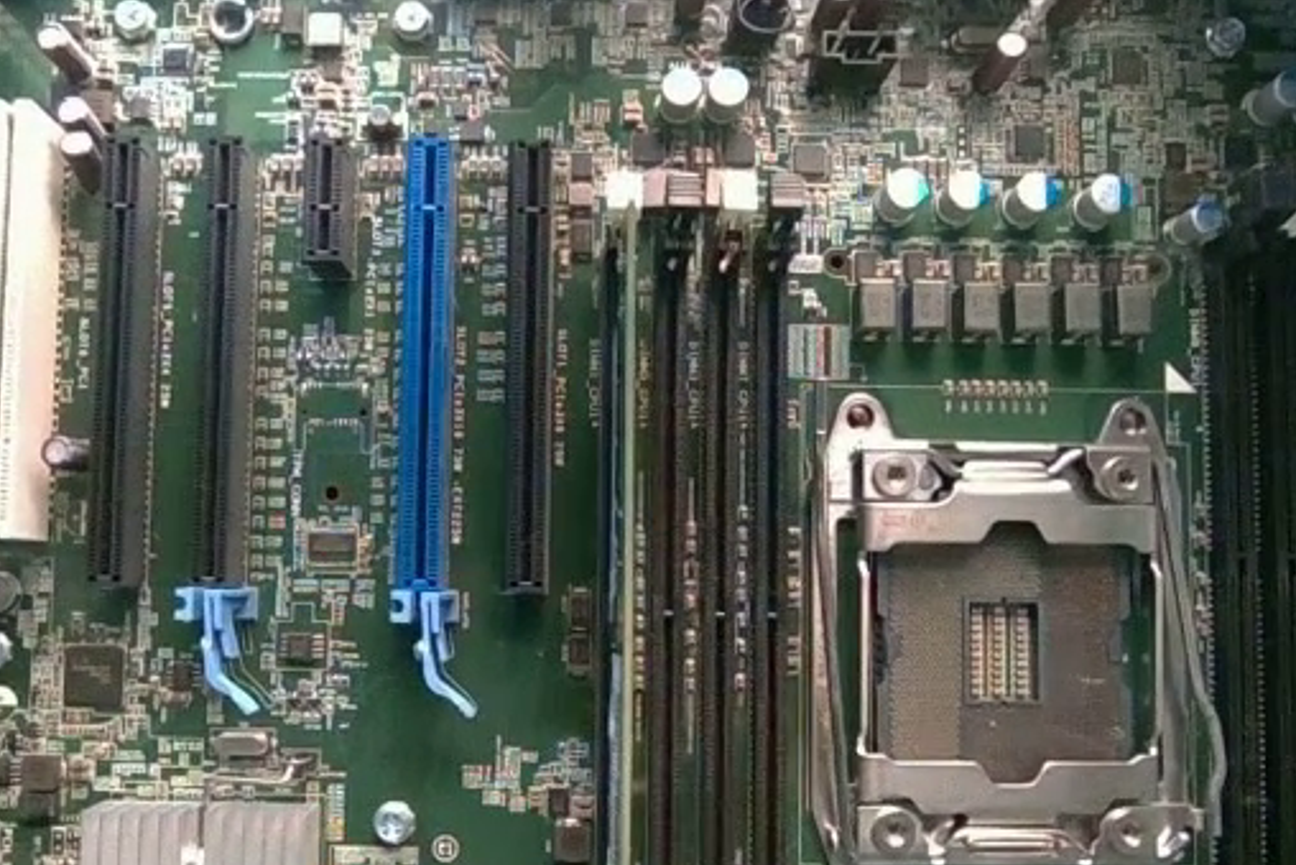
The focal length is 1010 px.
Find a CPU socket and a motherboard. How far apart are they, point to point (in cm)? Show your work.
CPU socket: at (998, 728), depth ≈ 19.9 cm
Motherboard: at (511, 442), depth ≈ 19.7 cm
Difference across the image ≈ 11.2 cm
Depth difference = 19.9 - 19.7 = 0.2 cm
Distance = sqrt(difference across the image^2 + depth difference^2) = sqrt(11.2^2 + 0.2^2) = 11.2 cm
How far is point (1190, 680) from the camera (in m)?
0.197
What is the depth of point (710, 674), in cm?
19.9
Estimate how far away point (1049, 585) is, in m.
0.200
